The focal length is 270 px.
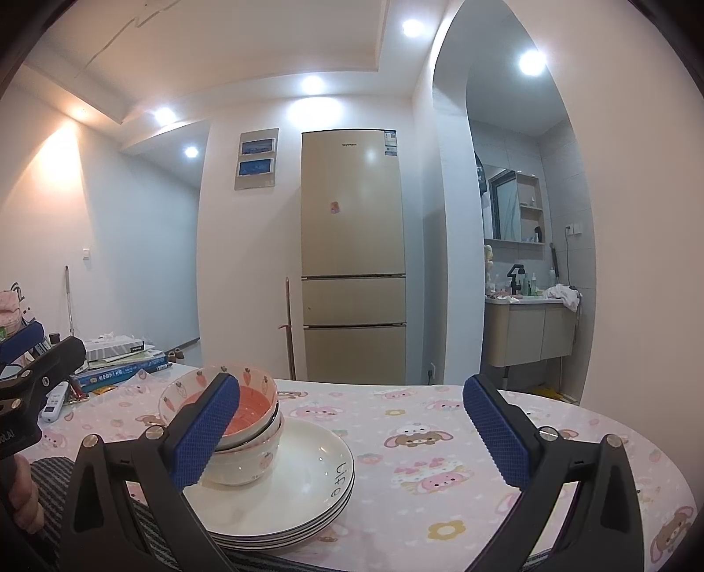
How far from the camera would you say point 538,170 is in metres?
1.814

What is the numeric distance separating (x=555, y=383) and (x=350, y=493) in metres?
2.402

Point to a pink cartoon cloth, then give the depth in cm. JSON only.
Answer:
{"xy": [439, 439], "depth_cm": 33.4}

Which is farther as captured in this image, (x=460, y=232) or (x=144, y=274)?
(x=144, y=274)

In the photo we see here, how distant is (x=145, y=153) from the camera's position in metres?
2.024

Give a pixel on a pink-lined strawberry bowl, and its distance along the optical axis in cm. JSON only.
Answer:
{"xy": [253, 406], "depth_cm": 26.3}

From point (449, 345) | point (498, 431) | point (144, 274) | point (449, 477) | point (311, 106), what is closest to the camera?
point (498, 431)

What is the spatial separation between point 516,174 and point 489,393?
95.39 inches

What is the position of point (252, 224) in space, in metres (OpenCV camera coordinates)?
(-0.713, -0.521, 1.808)

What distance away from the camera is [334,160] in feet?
4.254

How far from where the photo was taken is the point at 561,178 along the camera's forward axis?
5.247 feet

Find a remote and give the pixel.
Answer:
(55, 403)

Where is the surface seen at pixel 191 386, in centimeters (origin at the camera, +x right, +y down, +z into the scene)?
(-17.6, 9.8, 24.8)

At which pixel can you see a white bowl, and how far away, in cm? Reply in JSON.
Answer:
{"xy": [247, 466], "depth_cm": 19.0}

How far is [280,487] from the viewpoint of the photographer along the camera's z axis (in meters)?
0.230

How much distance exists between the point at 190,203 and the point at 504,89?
4.052 m

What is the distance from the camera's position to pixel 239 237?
1813 mm

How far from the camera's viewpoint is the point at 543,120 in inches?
59.27

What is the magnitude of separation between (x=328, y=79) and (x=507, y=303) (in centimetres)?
200.5

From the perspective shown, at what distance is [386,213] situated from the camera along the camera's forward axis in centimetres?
131.6

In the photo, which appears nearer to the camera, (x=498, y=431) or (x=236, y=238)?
(x=498, y=431)

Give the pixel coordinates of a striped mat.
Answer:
(145, 528)
